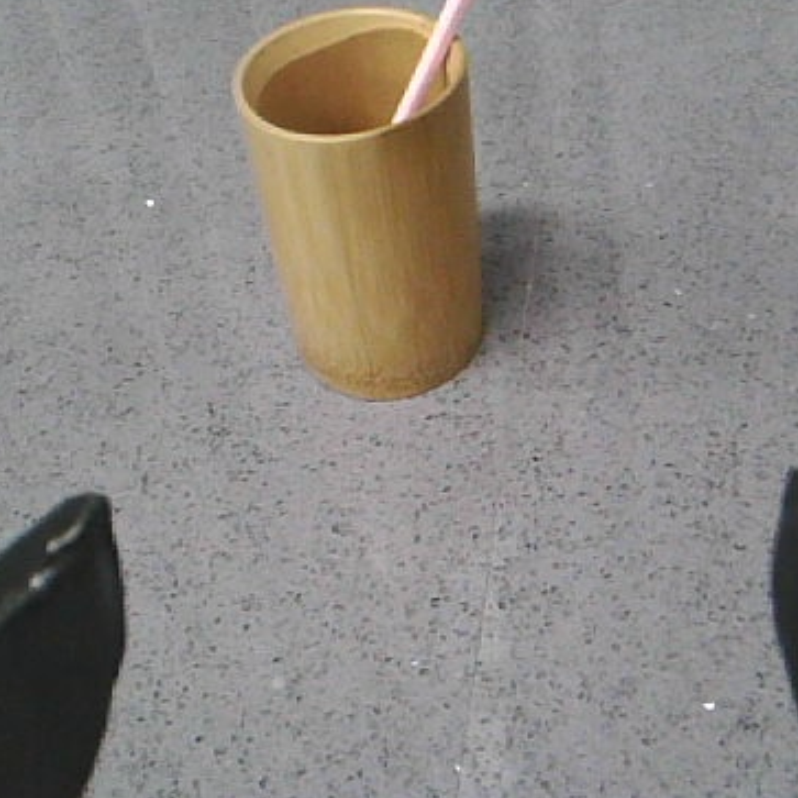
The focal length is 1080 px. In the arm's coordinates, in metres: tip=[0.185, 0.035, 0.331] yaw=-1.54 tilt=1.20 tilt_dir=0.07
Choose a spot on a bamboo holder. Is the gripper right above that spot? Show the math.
Bamboo holder: pixel (370, 205)
Going straight down, the gripper lands: below the image
Offset right in the image ≈ -0.041 m
Offset up in the image ≈ 0.208 m
Image right, in the arm's axes = (cos(yaw), sin(yaw)) = (cos(-1.54), sin(-1.54)) = (0.031, -1.000)
Image up, in the arm's axes = (-sin(yaw), cos(yaw)) = (1.000, 0.031)
Move = offset right × image right + offset up × image up = -0.041 × (0.031, -1.000) + 0.208 × (1.000, 0.031) = (0.207, 0.047) m
Target = tip + move = (0.185, 0.035) + (0.207, 0.047) = (0.392, 0.082) m
Length of the move = √(0.207² + 0.047²) = 0.212 m
Lined up (within 0.02 m)? 0.212 ≥ 0.02, so no
